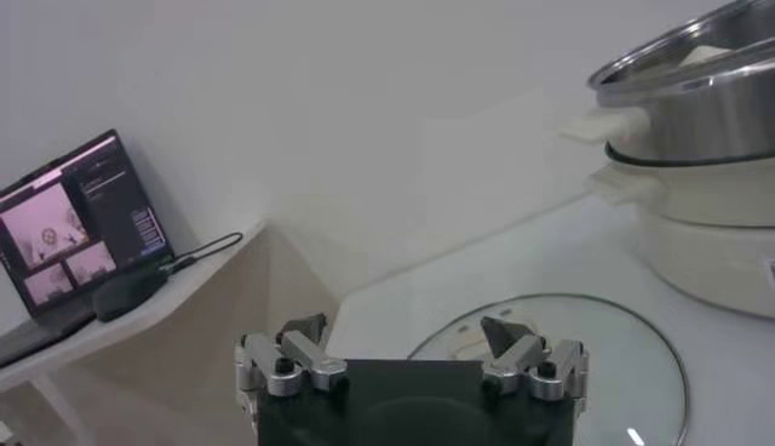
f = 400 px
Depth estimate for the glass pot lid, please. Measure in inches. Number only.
12.2

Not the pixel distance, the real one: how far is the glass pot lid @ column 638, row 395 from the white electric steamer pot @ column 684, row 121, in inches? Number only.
8.4

